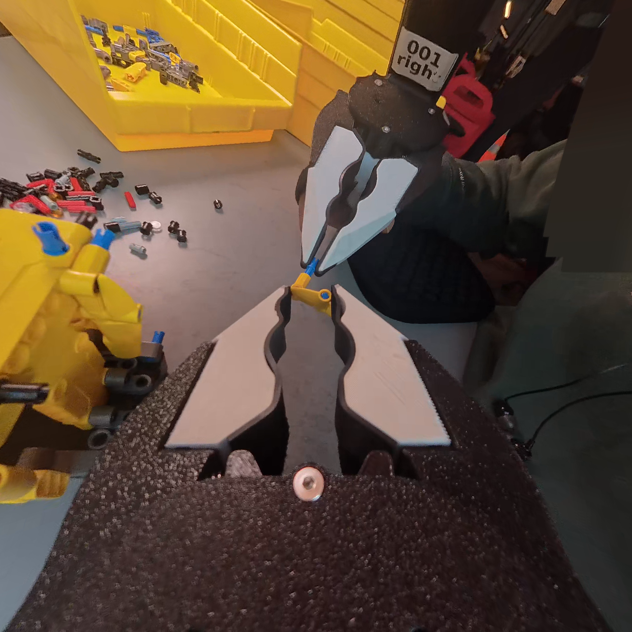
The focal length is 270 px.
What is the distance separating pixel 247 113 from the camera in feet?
0.928

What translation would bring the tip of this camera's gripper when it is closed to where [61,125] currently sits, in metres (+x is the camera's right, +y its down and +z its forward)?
(-0.227, -0.156, 0.084)

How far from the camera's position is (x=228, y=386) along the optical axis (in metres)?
0.078

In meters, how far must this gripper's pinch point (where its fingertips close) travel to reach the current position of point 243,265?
0.100

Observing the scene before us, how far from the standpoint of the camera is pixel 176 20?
0.365 m

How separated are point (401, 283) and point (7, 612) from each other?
0.290 meters

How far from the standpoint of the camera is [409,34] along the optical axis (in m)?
0.165

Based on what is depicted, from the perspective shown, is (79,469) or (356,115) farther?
(356,115)

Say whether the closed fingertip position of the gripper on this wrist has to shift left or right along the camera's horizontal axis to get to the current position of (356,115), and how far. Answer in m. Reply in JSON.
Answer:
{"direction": "right", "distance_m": 0.028}

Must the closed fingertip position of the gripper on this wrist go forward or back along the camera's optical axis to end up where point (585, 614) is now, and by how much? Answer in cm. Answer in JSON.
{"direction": "back", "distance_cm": 11.2}

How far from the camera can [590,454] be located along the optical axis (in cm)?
16.3

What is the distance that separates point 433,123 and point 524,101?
1.113 metres

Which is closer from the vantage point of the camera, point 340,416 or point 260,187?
point 340,416

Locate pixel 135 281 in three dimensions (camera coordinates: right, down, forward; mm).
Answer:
(-125, -24, 184)

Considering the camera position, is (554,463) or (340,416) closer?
(340,416)

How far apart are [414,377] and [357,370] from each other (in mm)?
18

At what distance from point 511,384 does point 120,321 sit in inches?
10.41

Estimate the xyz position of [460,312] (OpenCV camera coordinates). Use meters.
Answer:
(0.150, -0.004, 0.276)

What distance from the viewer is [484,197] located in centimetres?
31.8

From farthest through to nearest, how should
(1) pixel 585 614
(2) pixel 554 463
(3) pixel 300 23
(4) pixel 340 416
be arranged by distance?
(3) pixel 300 23
(2) pixel 554 463
(4) pixel 340 416
(1) pixel 585 614

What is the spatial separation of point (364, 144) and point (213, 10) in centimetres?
32.8

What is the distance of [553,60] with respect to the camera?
892 mm

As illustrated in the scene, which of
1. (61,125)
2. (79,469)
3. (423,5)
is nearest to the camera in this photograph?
(79,469)

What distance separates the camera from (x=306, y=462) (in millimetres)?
160

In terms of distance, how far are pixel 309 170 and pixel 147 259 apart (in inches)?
5.27

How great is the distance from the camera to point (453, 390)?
0.077 m

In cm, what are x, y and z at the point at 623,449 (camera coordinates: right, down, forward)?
(17.8, 7.7, 15.3)
